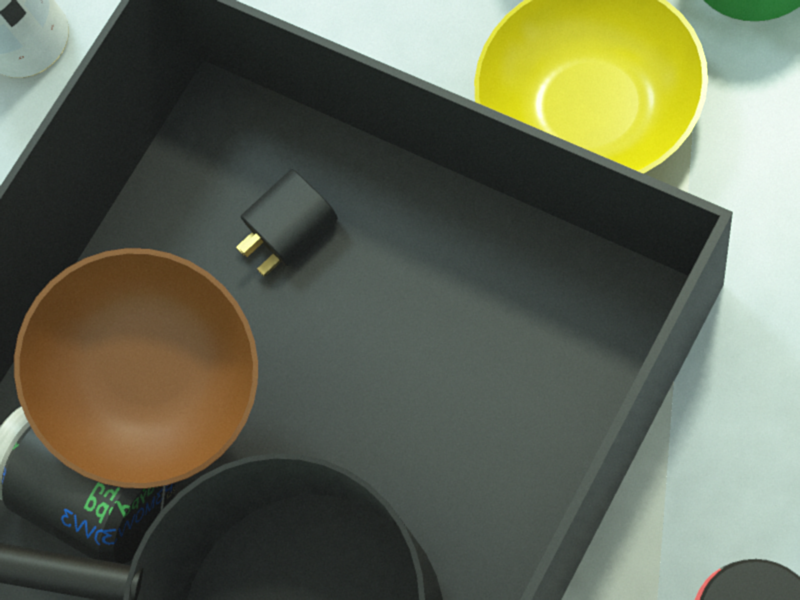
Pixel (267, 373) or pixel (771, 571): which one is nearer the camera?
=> pixel (771, 571)
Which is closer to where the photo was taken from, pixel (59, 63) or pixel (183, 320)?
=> pixel (183, 320)
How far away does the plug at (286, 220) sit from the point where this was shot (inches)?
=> approx. 36.2 inches
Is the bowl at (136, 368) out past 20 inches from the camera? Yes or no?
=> yes
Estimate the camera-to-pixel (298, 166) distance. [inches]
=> approx. 38.0 inches
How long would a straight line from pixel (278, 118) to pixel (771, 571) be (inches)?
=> approx. 18.1 inches
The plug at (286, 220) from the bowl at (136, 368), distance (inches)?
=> approx. 5.5 inches
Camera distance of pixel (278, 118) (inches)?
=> approx. 38.6 inches
